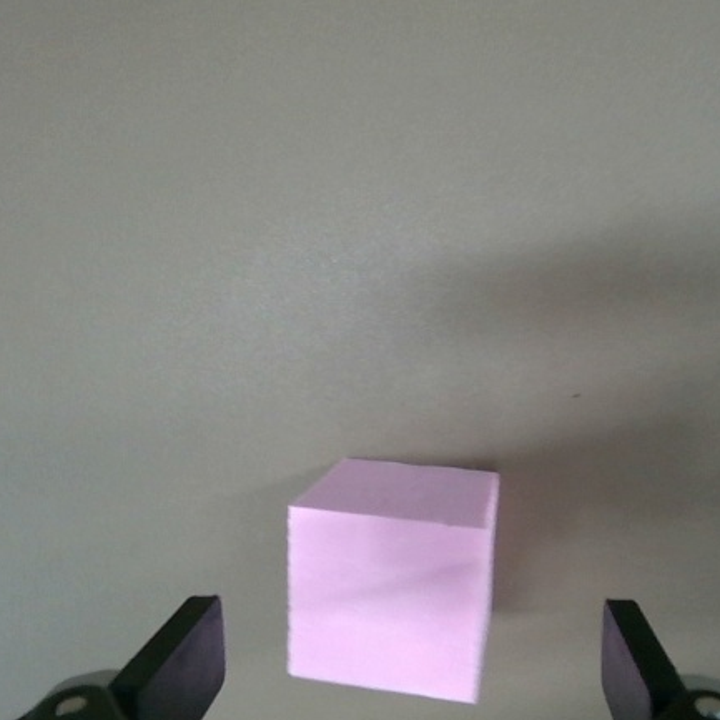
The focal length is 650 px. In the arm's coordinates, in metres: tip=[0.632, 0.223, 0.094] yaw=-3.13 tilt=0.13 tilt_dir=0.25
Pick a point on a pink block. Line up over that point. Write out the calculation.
Pink block: at (393, 576)
Spot straight below the gripper: (434, 578)
Offset right in the picture ≈ -0.013 m
Offset up in the picture ≈ 0.000 m
Picture right, in the arm's axes = (cos(yaw), sin(yaw)) = (cos(-3.13), sin(-3.13)) = (-1.000, -0.012)
Picture up, in the arm's axes = (-sin(yaw), cos(yaw)) = (0.012, -1.000)
Move = offset right × picture right + offset up × picture up = -0.013 × (-1.000, -0.012) + 0.000 × (0.012, -1.000) = (0.013, 0.000) m
Goal = tip + move = (0.632, 0.223) + (0.013, 0.000) = (0.645, 0.223) m
Distance to move = √(0.013² + 0.000²) = 0.013 m
Lined up to begin with (within 0.02 m)? 0.013 < 0.02, so yes
